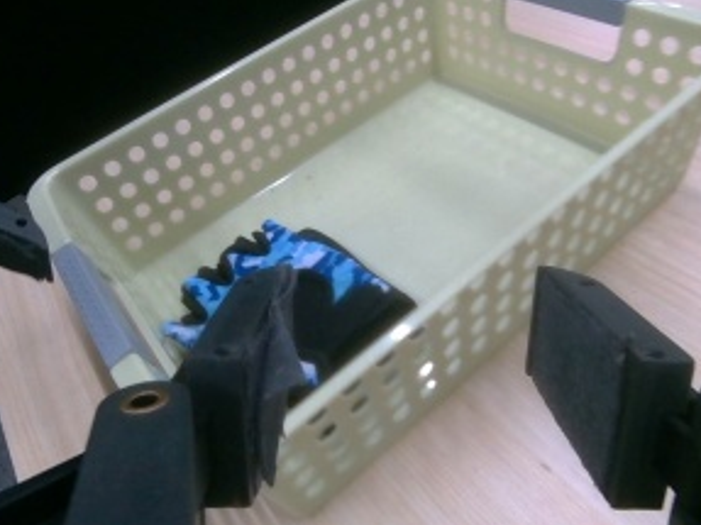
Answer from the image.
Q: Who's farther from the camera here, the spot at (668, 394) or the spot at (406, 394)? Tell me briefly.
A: The spot at (406, 394), by depth.
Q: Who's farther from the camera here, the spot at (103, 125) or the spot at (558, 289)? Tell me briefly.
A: The spot at (103, 125), by depth.
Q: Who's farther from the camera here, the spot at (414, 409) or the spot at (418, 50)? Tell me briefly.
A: The spot at (418, 50), by depth.
